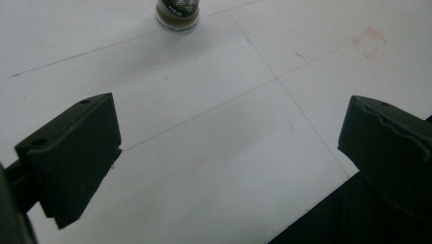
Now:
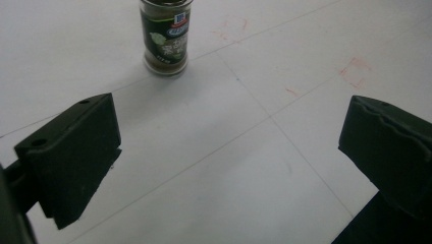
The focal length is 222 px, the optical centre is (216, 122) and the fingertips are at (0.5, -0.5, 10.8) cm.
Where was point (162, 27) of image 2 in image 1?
out of view
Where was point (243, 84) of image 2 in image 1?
[252, 45]
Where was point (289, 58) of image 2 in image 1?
[302, 23]
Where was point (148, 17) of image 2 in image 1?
out of view
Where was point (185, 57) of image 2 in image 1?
[197, 12]
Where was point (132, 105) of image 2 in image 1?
[143, 56]
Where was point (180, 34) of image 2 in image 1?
out of view
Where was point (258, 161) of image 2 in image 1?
[261, 118]
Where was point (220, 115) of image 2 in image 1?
[228, 72]
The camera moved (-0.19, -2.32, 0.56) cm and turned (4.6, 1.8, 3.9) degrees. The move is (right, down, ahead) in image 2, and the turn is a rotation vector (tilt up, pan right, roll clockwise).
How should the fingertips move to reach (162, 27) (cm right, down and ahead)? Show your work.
Same point in image 1: out of view, so can't triangulate
Estimated depth ≈ 16.1 cm
Right of the camera = (x - centre x) · depth / focal length = (162 - 216) · 16.1 / 222 = -3.9 cm
Down from the camera = (y - centre y) · depth / focal length = (27 - 122) · 16.1 / 222 = -6.9 cm
From the fingertips = (right, down, depth) - fingertips = (-3.9, -6.9, 16.1) - (0.5, -0.5, 10.8) = (-4.4, -6.4, 5.3) cm
Is that point where the fingertips would close? no
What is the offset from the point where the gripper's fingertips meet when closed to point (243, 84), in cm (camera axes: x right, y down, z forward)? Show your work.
Same point in image 1: (252, 45)
Lens distortion: small
With the camera's turn undone = (252, 45) rotated by (-4.6, -1.8, -3.9) degrees = (240, 63)
Shift in y = 63 - 84 = -21 px
Pixels from centre = 63 - 122 = -59 px
Depth = (focal length · move down - pixels from centre · move ahead) / shift = (222 · (-2.32) - (-59) · 0.56) / (-21) = (-515.04 - (-33.04)) / (-21) = -482 / (-21) = 23.0 cm
Right of the camera = (x - centre x) · depth / focal length = (243 - 216) · 23.0 / 222 = 2.8 cm
Down from the camera = (y - centre y) · depth / focal length = (84 - 122) · 23.0 / 222 = -3.9 cm
From the fingertips = (right, down, depth) - fingertips = (2.8, -3.9, 23.0) - (0.5, -0.5, 10.8) = (2.3, -3.4, 12.2) cm
Is that point where the fingertips would close? no
